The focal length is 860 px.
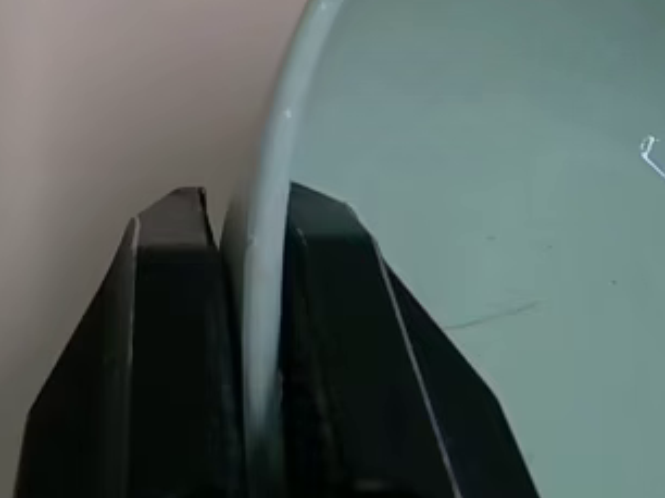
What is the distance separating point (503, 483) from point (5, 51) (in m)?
0.117

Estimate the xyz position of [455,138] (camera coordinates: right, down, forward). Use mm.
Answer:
(18, -17, 130)

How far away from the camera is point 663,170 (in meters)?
0.149

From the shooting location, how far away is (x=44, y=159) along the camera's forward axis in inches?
5.49

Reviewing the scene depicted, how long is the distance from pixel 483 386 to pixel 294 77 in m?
0.030

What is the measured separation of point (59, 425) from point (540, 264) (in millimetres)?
95

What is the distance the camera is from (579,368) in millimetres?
141

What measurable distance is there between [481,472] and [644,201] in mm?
96

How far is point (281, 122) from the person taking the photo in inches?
2.88

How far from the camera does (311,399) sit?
6.4cm

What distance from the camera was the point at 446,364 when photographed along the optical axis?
0.229 ft

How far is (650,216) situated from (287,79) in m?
0.093

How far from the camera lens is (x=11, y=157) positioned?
0.138 metres

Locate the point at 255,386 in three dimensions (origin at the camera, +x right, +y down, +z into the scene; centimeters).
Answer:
(-0.6, 1.1, 6.8)

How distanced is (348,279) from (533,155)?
0.247ft

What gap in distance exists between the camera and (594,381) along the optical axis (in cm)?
14.2

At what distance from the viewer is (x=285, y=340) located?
0.070 m

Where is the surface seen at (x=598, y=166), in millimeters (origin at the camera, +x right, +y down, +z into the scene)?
(42, -14, 144)
